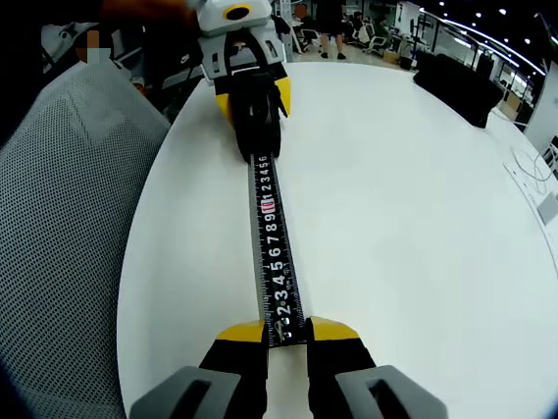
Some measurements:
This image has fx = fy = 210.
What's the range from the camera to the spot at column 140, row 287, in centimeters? From the viewpoint of this photo, the spot at column 140, row 287 is 13.9 cm away.
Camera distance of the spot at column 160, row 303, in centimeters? The range from the camera to the spot at column 160, row 303 is 13.0 cm.
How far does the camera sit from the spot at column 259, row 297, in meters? The estimated depth of the spot at column 259, row 297 from the camera is 0.131 m.
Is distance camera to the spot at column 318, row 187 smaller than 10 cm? No
